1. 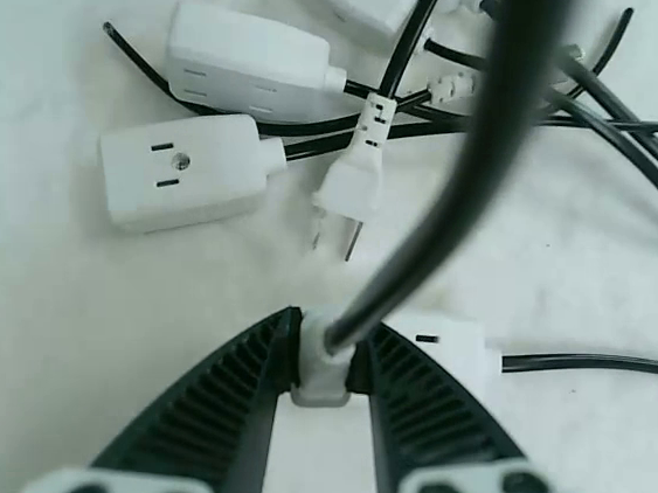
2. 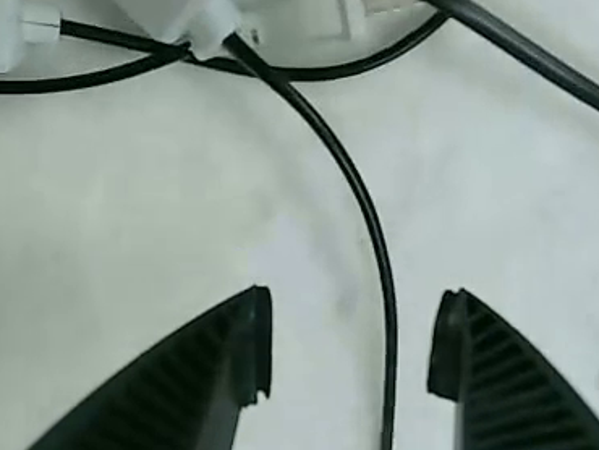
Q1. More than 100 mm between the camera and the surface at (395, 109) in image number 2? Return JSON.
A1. {"estimate": true}

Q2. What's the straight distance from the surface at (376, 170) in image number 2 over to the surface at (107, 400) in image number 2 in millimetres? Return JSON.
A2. {"estimate_mm": 104}

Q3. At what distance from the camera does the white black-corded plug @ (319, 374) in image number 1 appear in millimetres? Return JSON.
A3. {"estimate_mm": 126}

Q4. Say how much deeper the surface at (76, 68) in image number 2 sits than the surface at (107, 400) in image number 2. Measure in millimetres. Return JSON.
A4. {"estimate_mm": 76}

